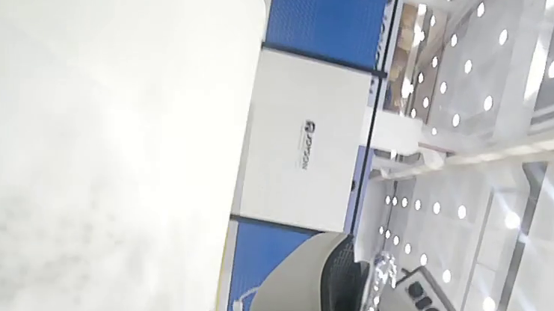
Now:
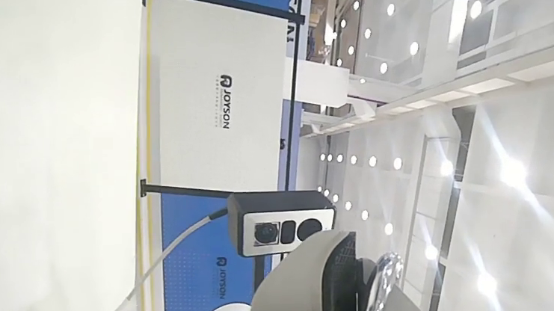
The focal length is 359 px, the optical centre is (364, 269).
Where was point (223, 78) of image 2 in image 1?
[308, 124]
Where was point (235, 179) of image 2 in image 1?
[306, 214]
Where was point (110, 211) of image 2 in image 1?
[206, 240]
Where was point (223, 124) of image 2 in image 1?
[302, 165]
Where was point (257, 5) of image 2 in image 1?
[346, 61]
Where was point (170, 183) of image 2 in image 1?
[248, 214]
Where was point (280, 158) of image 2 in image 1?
[350, 198]
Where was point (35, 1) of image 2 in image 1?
[181, 64]
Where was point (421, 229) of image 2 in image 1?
[480, 280]
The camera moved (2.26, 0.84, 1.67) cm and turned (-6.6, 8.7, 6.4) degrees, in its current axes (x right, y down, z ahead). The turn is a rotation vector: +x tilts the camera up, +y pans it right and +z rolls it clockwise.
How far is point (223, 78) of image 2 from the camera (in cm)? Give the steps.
Match in image 1: (308, 124)
Lens distortion: small
Corrected for the turn = (308, 124) rotated by (6.6, -8.7, -6.4) degrees = (225, 77)
Shift in x = 225 - 223 = 2 px, too small to triangulate
Estimated depth ≈ 285.6 cm
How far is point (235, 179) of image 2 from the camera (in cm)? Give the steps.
Match in image 1: (306, 214)
Lens distortion: small
Corrected for the turn = (306, 214) rotated by (6.6, -8.7, -6.4) degrees = (237, 178)
Shift in x = 237 - 235 = 2 px, too small to triangulate
Estimated depth ≈ 316.6 cm
